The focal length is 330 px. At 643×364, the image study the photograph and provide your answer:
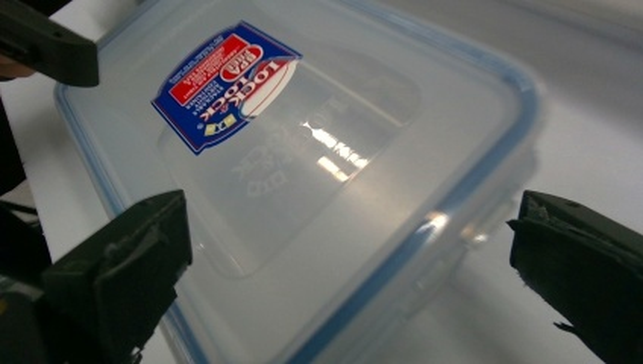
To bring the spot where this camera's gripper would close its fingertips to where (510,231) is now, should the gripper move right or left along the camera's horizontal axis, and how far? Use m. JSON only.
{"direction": "right", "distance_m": 0.069}

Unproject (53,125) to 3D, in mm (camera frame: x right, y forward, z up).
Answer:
(-224, 274, 47)

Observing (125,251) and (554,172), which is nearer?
(125,251)

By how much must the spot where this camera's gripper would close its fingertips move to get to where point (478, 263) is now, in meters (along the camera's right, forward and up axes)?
(0.056, 0.024, -0.027)

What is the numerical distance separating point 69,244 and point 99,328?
0.199 m

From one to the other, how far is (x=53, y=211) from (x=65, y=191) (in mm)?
15

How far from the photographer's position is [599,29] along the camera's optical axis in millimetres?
162

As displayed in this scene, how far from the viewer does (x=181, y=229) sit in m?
0.081

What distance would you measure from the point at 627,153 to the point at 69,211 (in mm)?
314

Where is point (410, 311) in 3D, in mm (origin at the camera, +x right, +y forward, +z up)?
(36, 134, -53)

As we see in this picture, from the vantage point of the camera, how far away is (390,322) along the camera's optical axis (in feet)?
0.421

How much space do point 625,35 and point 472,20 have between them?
0.070m

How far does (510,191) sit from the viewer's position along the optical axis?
0.451 ft

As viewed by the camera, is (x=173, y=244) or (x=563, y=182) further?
(x=563, y=182)

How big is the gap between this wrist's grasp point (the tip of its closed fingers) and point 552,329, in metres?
0.090

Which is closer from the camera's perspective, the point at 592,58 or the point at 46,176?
the point at 592,58

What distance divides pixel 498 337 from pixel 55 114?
35.2 cm

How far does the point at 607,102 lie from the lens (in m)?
0.148

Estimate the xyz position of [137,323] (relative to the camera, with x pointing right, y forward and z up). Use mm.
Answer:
(-36, 64, -28)

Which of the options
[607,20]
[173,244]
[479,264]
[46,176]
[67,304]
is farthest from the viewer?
[46,176]

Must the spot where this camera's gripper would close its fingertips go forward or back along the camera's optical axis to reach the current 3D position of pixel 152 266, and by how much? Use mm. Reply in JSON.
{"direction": "back", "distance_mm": 44}

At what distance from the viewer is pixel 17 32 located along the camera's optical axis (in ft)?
0.432

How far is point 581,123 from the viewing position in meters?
0.147

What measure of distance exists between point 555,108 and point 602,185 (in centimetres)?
4.1

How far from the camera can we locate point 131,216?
0.073 meters

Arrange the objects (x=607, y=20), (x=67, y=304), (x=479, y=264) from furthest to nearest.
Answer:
(x=607, y=20) > (x=479, y=264) > (x=67, y=304)

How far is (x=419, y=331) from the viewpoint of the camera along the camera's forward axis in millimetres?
132
